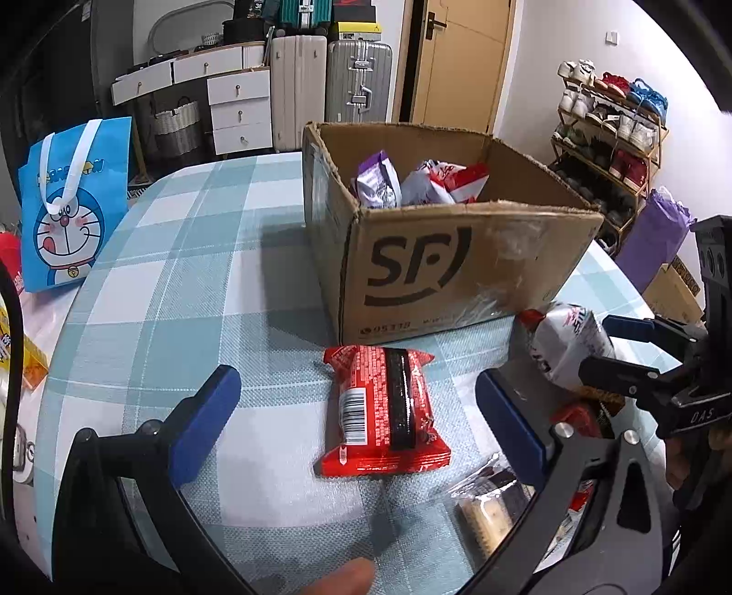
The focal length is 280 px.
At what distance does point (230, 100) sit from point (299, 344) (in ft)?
7.016

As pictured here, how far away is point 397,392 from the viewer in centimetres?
18.1

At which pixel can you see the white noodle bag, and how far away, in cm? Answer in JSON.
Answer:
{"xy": [567, 343], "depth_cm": 17.3}

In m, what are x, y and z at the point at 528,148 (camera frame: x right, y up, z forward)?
(1.816, 1.476, 2.320)

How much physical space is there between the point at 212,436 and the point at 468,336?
0.236 m

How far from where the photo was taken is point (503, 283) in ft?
0.708

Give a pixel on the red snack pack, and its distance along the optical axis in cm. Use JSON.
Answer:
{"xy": [384, 410], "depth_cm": 17.4}

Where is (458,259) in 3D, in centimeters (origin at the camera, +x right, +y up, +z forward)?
(6.7, 1.9, 18.0)

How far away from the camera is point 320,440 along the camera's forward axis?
186 mm

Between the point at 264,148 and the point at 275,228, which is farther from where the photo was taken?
the point at 264,148

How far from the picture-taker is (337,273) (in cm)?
18.9

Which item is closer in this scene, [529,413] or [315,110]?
[529,413]

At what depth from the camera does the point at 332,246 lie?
0.196 metres

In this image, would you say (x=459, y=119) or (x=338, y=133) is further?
(x=459, y=119)

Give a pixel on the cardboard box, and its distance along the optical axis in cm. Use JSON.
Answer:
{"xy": [439, 270], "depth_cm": 18.4}

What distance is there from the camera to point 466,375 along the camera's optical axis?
0.225 metres

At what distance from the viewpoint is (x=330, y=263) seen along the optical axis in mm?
213

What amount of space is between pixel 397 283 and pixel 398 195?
129mm

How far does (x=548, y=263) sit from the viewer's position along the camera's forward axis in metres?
0.213

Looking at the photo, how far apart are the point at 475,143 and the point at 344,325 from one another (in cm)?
30.2

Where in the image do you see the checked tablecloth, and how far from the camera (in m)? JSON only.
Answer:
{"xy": [192, 256], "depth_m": 0.313}
